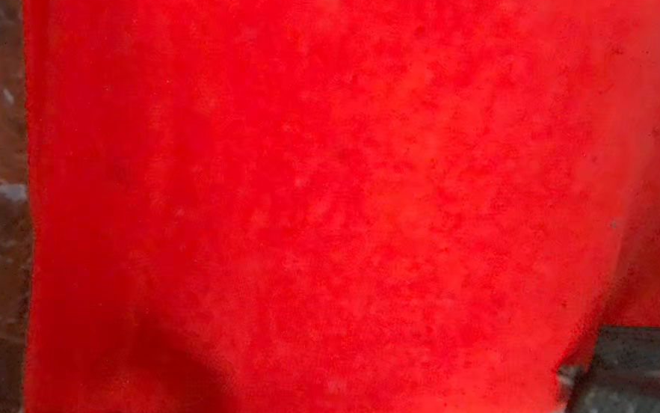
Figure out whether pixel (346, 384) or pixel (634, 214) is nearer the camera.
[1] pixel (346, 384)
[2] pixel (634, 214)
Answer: 1
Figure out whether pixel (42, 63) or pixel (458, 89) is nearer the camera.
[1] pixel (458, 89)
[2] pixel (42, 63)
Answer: 2
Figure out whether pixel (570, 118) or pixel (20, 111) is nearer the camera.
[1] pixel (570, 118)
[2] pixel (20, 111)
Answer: 2
